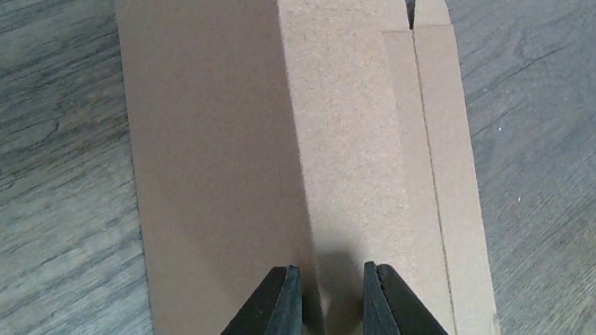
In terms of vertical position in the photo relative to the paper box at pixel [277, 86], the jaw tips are further down.
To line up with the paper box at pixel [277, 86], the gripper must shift left.
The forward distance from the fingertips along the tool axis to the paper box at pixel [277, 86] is 16mm.
